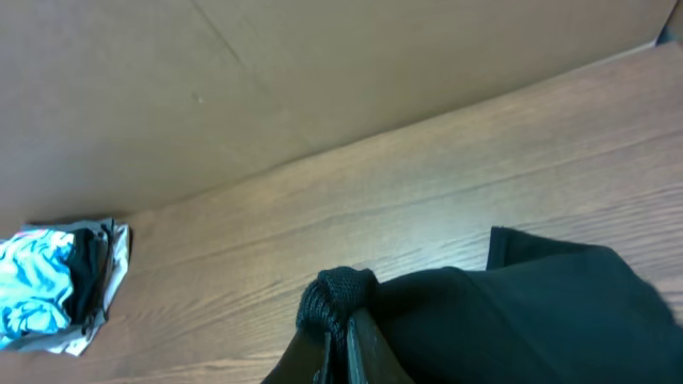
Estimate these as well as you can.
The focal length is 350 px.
[request] If I'm looking through this camera, how far away is point <21, 207>? Round it.
[reply] around 30 in
[request] Along the viewing direction, how far away is point <179, 259>? Round it.
[reply] around 30 in
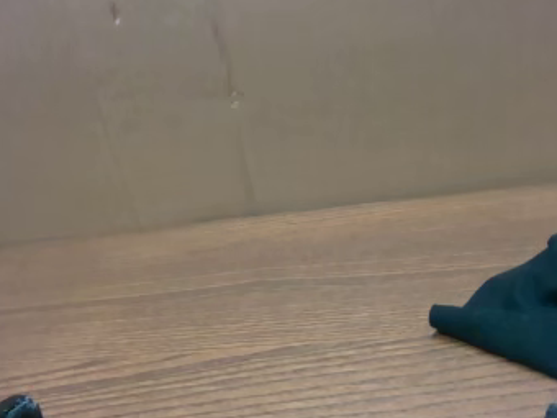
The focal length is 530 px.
[request] If I'm looking through this camera, how far away is point <436, 259>? Round it.
[reply] around 19 in
[request] Along the viewing direction, how far away is point <454, 390>? Round it.
[reply] around 13 in
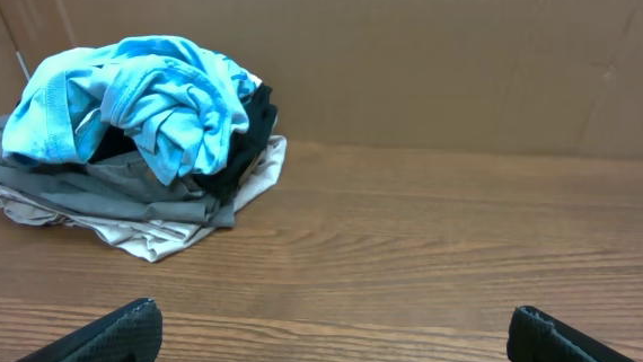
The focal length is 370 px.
[request] If I'm looking through this camera, how far away is point <273, 302>? Round it.
[reply] around 12 in
[request] Along the viewing direction, how far away is point <372, 99>? Round it.
[reply] around 23 in
